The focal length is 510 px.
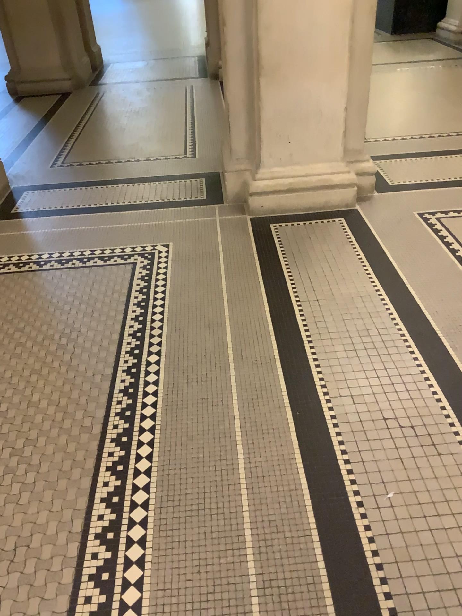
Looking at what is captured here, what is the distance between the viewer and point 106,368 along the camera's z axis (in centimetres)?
222

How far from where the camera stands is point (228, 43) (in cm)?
310

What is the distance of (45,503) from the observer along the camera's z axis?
168 centimetres

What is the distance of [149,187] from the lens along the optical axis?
12.8ft

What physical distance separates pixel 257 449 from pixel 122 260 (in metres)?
1.59

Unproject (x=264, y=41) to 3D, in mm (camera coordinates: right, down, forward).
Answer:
(194, -1455, 2854)

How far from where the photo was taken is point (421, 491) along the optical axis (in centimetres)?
164

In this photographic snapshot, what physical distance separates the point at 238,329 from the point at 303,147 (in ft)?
4.75

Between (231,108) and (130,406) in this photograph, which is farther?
(231,108)

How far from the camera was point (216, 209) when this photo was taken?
3500 mm

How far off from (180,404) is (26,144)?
384 cm

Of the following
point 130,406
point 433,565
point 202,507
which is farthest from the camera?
point 130,406

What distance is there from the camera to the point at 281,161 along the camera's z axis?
326cm

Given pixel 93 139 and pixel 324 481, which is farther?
pixel 93 139

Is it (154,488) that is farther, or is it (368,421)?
(368,421)

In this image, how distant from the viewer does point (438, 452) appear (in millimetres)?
1761

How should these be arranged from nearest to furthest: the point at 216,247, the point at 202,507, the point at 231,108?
the point at 202,507
the point at 216,247
the point at 231,108

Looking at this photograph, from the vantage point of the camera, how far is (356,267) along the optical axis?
278 centimetres

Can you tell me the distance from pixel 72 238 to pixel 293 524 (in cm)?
235

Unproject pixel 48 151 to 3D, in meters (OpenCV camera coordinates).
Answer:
(-1.66, -1.37, 4.66)

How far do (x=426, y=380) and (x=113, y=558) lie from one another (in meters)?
1.32

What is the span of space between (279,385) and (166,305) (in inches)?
31.1

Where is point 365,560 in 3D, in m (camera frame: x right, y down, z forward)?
(0.39, 0.74, 1.46)
